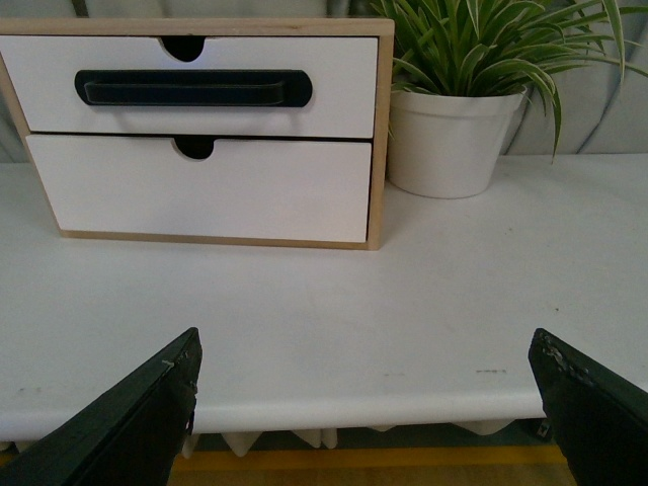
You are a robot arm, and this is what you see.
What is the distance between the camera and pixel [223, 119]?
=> Approx. 34.7 centimetres.
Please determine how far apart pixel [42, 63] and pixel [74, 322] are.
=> Approx. 21.9 centimetres.
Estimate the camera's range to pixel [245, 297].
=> Approx. 35.2 centimetres.
